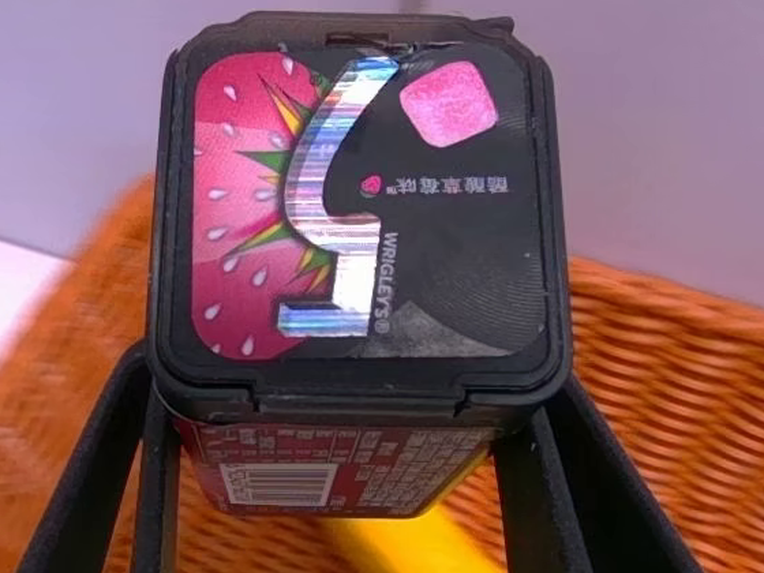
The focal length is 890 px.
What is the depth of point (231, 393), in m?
0.084
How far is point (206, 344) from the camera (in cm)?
8.4
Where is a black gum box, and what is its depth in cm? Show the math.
Pixel: (363, 333)
Edge pixels: (152, 261), (563, 269)
Apparent size = √((563 - 152)² + (269 - 261)²) = 411 px
Real size ≈ 4.0 cm
Distance = focal length × real size / apparent size = 890 × 4.0 / 411 = 8.7 cm
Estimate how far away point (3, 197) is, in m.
0.398
